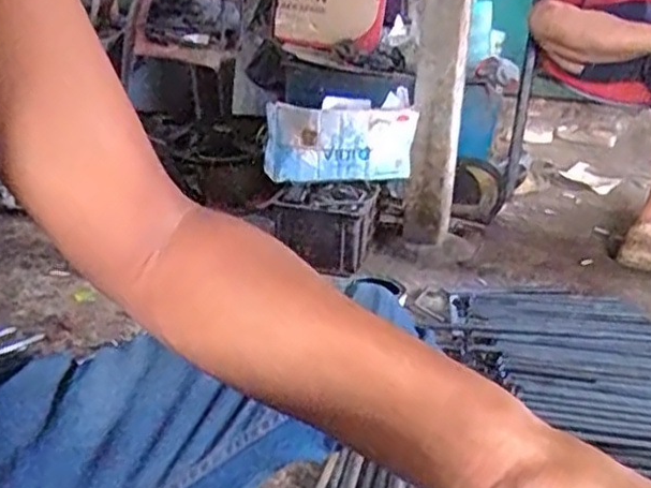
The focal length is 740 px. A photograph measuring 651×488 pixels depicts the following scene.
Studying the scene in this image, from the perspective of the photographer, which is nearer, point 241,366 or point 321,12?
point 241,366

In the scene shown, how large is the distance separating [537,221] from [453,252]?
49.3 centimetres

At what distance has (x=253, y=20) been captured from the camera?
7.922 ft

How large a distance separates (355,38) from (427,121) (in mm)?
562

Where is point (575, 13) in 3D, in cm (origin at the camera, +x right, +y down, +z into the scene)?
(69.6, -64.2, 204.1)

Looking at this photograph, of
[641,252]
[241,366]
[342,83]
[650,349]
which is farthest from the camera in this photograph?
[342,83]

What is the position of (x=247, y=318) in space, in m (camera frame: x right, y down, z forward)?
(-0.040, 0.037, 0.372)

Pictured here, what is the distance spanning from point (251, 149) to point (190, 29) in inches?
16.64

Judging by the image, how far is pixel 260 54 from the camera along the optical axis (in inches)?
96.66

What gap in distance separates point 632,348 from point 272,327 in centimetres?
105.9

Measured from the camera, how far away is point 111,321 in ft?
4.828

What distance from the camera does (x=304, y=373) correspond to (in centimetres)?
35.3

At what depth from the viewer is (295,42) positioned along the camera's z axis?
2258mm

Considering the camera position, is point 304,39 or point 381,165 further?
point 304,39

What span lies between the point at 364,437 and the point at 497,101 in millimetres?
1743

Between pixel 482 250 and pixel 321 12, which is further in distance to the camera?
pixel 321 12

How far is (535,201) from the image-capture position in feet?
7.808

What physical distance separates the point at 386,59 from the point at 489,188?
0.483m

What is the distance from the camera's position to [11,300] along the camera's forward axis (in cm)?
150.9

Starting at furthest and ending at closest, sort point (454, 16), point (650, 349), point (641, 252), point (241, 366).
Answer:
point (641, 252), point (454, 16), point (650, 349), point (241, 366)

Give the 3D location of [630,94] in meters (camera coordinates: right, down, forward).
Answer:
(0.863, -0.422, 2.079)

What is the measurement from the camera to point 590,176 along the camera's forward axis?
2.675 m

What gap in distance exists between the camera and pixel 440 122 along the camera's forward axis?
1.723m
